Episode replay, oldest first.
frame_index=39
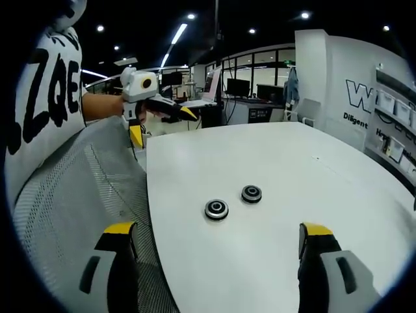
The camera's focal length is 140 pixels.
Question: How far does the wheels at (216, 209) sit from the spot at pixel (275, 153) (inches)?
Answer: 13.2

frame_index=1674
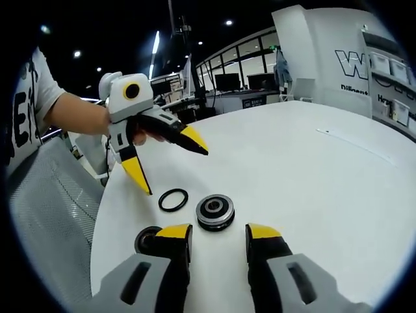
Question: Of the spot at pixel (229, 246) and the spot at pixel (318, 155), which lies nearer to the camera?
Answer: spot at pixel (229, 246)

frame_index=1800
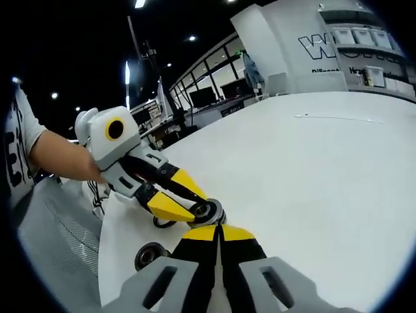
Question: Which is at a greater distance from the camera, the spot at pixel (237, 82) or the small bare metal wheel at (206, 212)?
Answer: spot at pixel (237, 82)

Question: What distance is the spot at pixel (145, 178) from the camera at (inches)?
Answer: 7.0

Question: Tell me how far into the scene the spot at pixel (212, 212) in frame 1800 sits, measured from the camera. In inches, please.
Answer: 5.2

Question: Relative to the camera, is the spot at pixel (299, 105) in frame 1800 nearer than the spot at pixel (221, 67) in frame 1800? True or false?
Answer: true

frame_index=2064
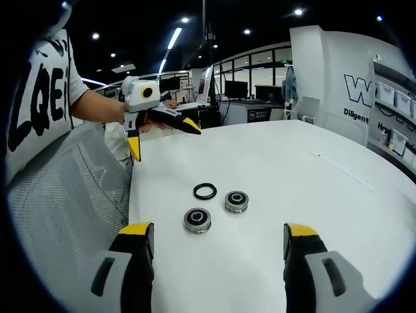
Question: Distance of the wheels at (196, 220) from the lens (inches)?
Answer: 7.4

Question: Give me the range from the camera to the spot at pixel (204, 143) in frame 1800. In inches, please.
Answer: 17.0

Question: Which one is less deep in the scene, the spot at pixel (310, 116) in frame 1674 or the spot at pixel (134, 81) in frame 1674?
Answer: spot at pixel (134, 81) in frame 1674

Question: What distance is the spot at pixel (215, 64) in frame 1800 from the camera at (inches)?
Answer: 133.1

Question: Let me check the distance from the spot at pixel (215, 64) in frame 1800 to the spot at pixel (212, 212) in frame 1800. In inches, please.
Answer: 171.8

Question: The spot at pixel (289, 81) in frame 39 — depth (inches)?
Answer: 74.4

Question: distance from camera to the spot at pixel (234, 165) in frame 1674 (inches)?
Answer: 9.6

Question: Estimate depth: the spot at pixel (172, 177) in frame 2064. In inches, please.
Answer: 12.8

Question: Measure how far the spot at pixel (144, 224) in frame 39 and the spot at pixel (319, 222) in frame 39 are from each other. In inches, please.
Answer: 13.7

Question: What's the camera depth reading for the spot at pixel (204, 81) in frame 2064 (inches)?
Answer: 31.3

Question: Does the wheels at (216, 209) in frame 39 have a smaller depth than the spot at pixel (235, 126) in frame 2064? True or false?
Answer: true

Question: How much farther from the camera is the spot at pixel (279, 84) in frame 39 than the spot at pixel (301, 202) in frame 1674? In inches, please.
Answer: 110.9

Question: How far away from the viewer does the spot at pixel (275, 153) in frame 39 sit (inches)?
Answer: 18.3

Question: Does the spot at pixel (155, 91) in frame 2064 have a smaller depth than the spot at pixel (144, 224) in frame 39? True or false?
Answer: false

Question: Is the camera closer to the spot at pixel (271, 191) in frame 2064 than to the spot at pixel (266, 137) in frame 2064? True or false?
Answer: true

